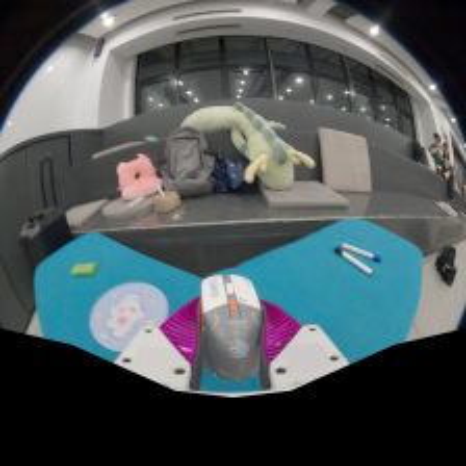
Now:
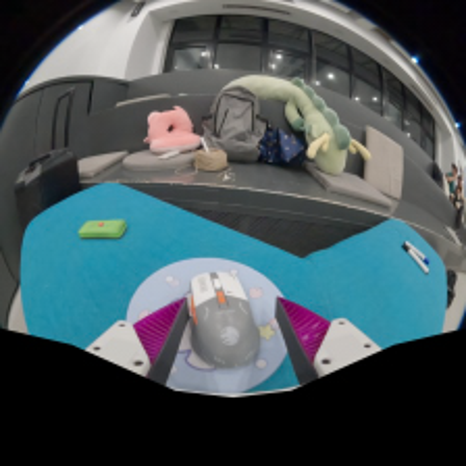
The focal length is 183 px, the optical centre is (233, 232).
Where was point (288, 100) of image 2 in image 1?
[232, 128]
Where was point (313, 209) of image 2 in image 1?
[248, 230]
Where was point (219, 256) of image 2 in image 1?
[142, 281]
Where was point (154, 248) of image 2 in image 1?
[110, 279]
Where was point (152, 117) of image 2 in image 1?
[120, 168]
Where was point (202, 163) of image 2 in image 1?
[159, 206]
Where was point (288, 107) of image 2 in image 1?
[233, 134]
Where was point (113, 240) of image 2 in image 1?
[90, 277]
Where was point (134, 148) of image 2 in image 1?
[112, 195]
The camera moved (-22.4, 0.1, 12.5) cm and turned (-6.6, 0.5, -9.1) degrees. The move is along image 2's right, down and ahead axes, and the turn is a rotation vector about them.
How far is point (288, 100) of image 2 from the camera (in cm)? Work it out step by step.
Match in image 1: (232, 128)
Lens distortion: too large to triangulate
Depth ≈ 83.1 cm
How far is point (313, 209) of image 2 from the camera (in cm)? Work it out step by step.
Match in image 1: (248, 230)
Lens distortion: too large to triangulate
Depth ≈ 60.9 cm
